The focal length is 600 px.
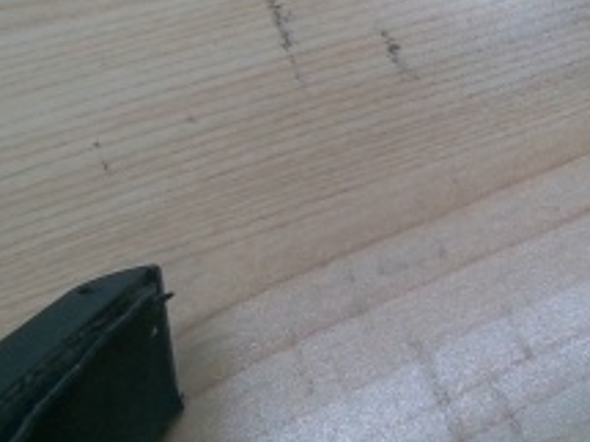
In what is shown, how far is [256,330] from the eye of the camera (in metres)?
0.10

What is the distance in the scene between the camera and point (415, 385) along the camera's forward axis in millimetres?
92

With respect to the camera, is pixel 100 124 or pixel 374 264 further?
pixel 100 124

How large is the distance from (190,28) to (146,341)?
0.273ft

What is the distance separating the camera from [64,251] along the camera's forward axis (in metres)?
0.12

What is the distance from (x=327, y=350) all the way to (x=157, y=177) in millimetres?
48

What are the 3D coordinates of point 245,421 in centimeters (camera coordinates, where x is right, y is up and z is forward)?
(-0.7, -3.1, 9.4)

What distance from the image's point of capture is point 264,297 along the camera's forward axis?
10.4 centimetres

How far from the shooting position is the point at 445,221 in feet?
0.35

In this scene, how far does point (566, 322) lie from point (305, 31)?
8.3 centimetres

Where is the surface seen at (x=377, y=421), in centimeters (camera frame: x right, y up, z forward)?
(1.3, -3.1, 9.1)

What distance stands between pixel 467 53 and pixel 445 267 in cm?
5.1

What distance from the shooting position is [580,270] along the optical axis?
9.7cm

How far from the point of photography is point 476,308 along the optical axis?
9.7 cm

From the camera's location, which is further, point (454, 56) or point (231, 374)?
point (454, 56)

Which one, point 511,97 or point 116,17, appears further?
point 116,17

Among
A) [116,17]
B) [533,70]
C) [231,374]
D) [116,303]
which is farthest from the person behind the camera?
[116,17]

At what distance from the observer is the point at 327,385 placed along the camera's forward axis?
0.10 m

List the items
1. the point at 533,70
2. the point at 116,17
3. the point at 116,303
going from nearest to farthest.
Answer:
the point at 116,303, the point at 533,70, the point at 116,17

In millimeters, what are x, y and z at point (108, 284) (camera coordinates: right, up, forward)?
(-23, -8, 80)

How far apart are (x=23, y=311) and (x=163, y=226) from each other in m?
0.03

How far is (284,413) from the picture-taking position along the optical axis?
0.09 metres

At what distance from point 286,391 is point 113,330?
0.03 metres
